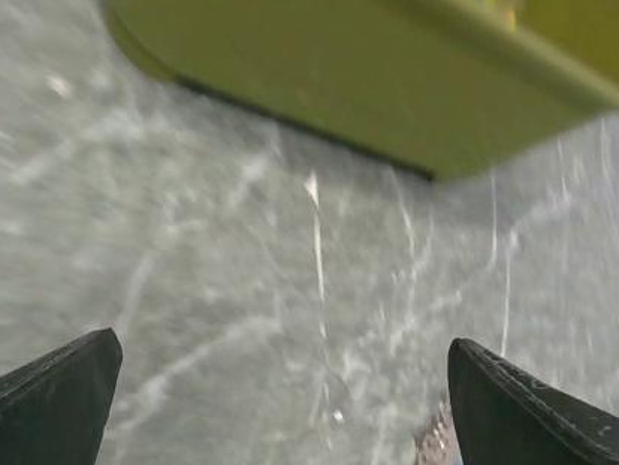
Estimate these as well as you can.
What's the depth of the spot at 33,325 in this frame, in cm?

28.1

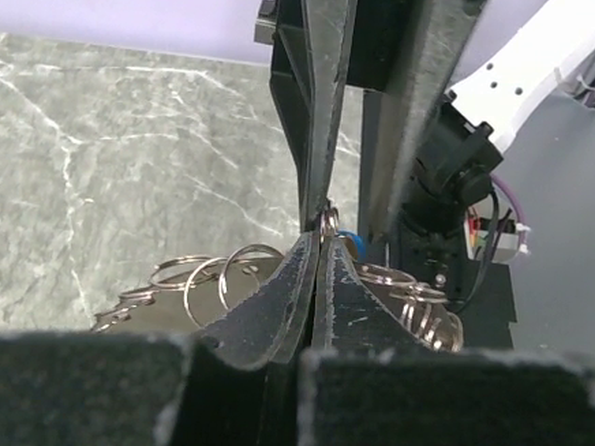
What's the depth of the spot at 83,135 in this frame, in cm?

62.3

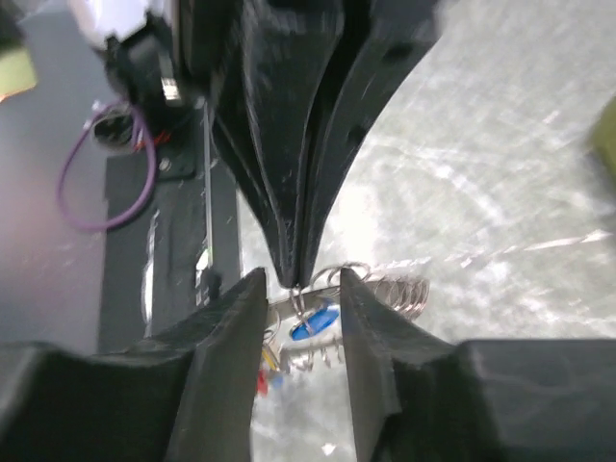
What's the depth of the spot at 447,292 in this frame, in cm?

41.9

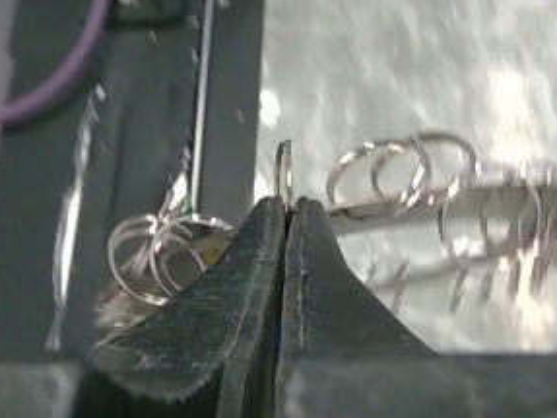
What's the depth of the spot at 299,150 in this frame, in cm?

43.7

